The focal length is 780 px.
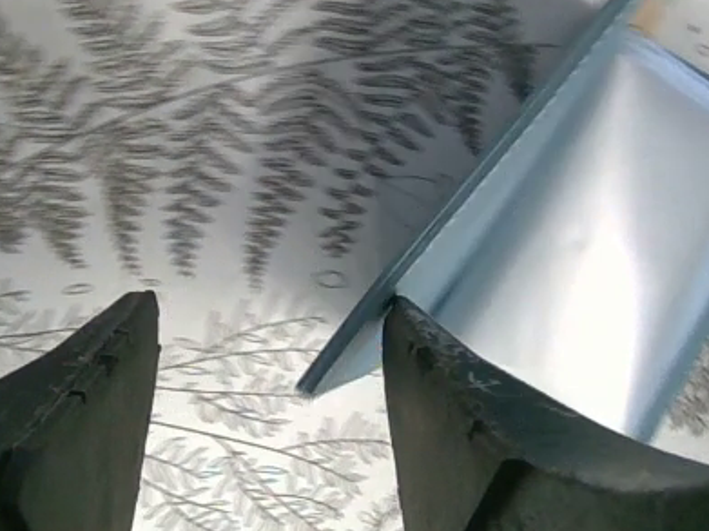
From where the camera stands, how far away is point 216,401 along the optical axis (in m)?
0.198

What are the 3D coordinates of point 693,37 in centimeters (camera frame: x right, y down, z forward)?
(9.4, -6.4, 22.2)

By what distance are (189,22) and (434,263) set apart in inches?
2.98

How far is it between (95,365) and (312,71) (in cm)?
9.8

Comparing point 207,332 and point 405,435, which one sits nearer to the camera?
point 405,435

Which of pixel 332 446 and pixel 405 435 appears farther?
pixel 332 446

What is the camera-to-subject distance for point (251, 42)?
168 millimetres

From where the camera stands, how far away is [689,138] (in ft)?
0.679

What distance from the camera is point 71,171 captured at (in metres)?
0.161

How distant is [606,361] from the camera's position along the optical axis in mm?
217

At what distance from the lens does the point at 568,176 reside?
20.0 cm

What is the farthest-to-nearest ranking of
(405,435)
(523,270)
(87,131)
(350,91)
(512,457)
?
(523,270) > (350,91) > (87,131) > (405,435) > (512,457)

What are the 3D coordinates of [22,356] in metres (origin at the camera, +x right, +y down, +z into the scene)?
(-0.075, 0.021, 0.171)

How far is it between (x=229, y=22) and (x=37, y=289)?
0.072 meters

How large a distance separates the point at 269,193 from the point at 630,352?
4.25 inches

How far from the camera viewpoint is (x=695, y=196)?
0.692 ft

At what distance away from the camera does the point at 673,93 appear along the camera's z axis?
204mm

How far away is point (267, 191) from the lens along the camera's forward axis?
0.600 feet

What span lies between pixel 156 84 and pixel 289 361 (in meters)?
0.079

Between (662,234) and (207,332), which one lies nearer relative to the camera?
(207,332)

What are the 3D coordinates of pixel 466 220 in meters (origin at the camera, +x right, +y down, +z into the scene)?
(0.025, -0.011, 0.182)

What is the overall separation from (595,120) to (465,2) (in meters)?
0.045

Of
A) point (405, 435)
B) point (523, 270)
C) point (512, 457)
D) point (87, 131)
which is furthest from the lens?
point (523, 270)
